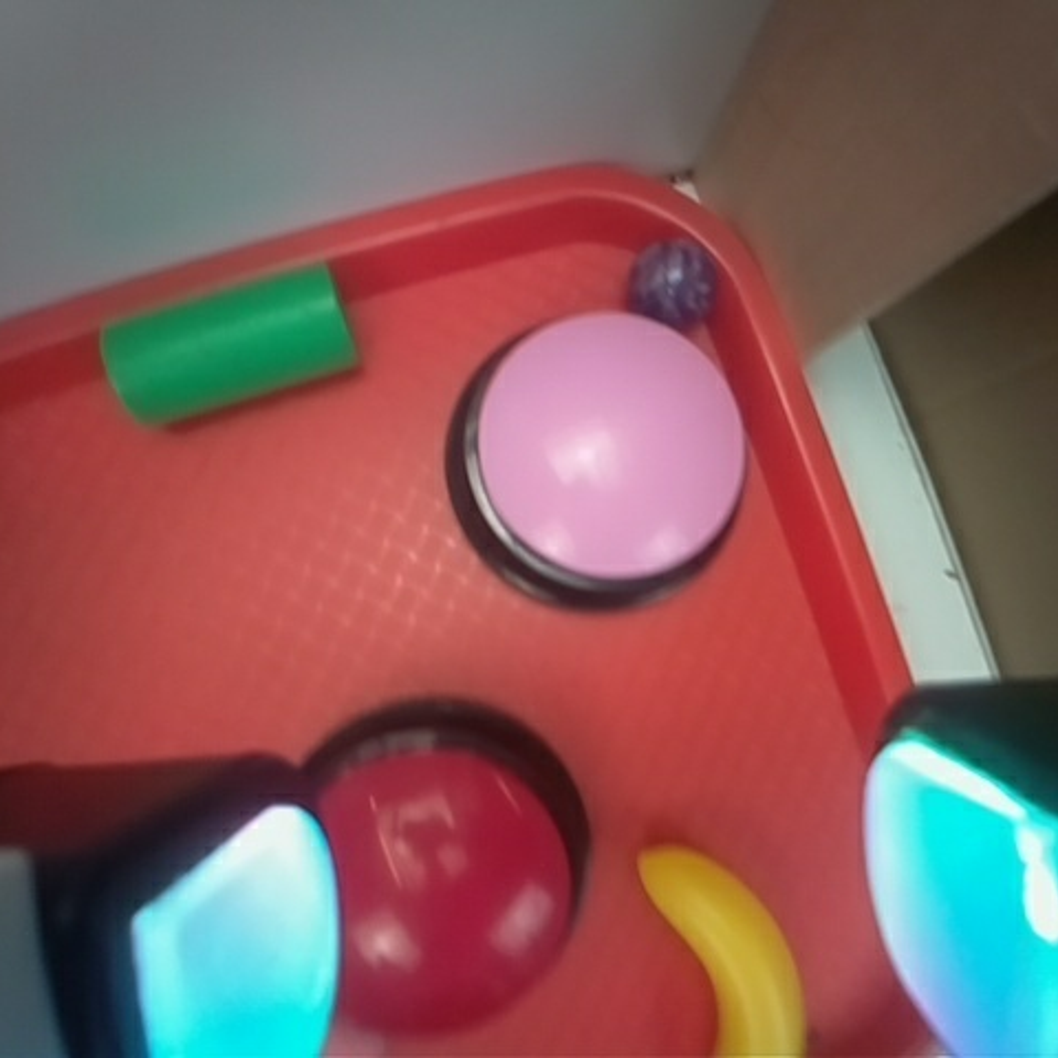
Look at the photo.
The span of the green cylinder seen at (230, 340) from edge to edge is 2.8 cm.
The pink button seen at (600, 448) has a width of 7.2 cm.
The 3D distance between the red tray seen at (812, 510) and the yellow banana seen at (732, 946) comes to 12.3 cm.
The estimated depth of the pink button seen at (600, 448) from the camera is 18.4 cm.
